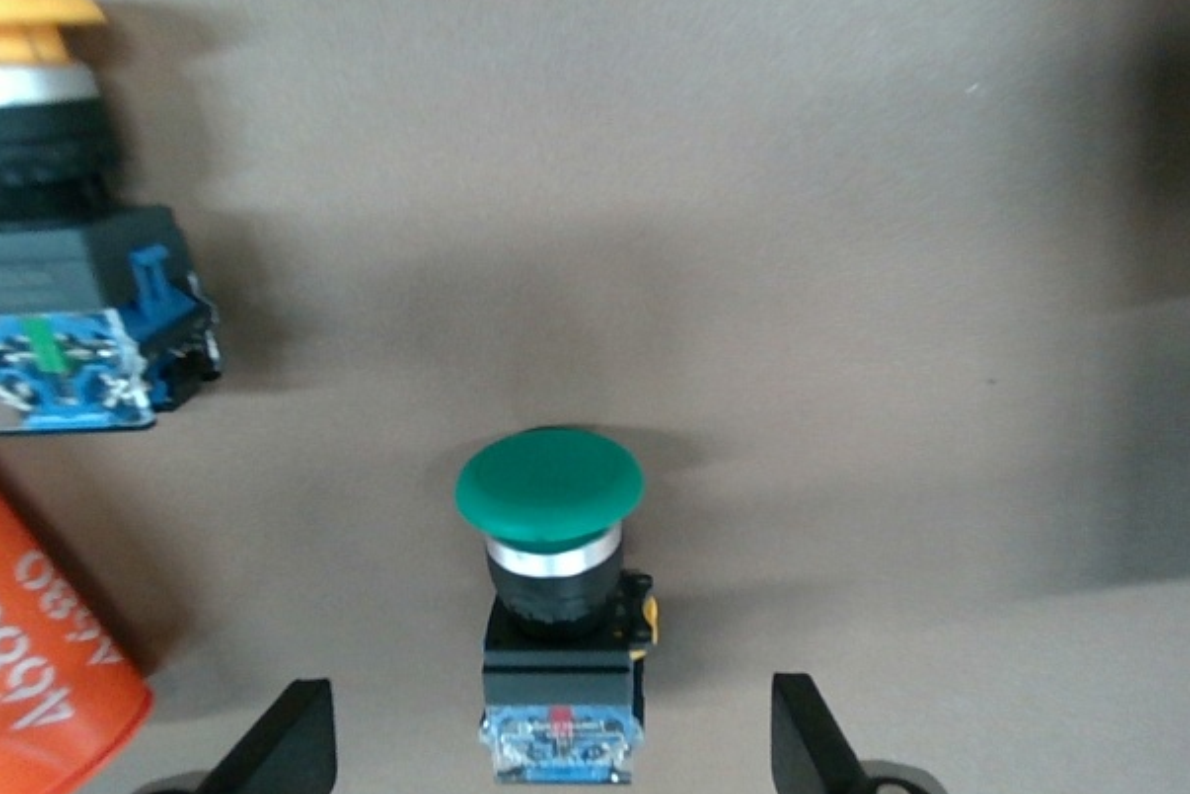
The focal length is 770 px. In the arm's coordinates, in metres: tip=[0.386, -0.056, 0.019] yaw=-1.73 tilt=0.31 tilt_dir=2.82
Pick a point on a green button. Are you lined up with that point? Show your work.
Green button: at (543, 490)
Spot straight below the gripper: (556, 692)
Gap right in the image ≈ -0.001 m
Gap up in the image ≈ 0.045 m
Image right, in the arm's axes = (cos(yaw), sin(yaw)) = (cos(-1.73), sin(-1.73)) = (-0.159, -0.987)
Image up, in the arm's axes = (-sin(yaw), cos(yaw)) = (0.987, -0.159)
Move = gap right * image right + gap up * image up = -0.001 * (-0.159, -0.987) + 0.045 * (0.987, -0.159) = (0.045, -0.006) m
Goal = tip + move = (0.386, -0.056) + (0.045, -0.006) = (0.431, -0.062) m
Distance to move = sqrt(0.045^2 + (-0.006)^2) = 0.045 m
Lined up (within 0.02 m)? 0.045 >= 0.02, so no
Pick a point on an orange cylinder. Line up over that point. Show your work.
Orange cylinder: at (56, 698)
Spot straight below the gripper: (556, 692)
Gap right in the image ≈ -0.115 m
Gap up in the image ≈ -0.004 m
Image right, in the arm's axes = (cos(yaw), sin(yaw)) = (cos(-1.73), sin(-1.73)) = (-0.159, -0.987)
Image up, in the arm's axes = (-sin(yaw), cos(yaw)) = (0.987, -0.159)
Move = gap right * image right + gap up * image up = -0.115 * (-0.159, -0.987) + (-0.004) * (0.987, -0.159) = (0.014, 0.114) m
Goal = tip + move = (0.386, -0.056) + (0.014, 0.114) = (0.400, 0.058) m
Distance to move = sqrt(0.014^2 + 0.114^2) = 0.115 m
Lined up already (within 0.02 m)? 0.115 >= 0.02, so no
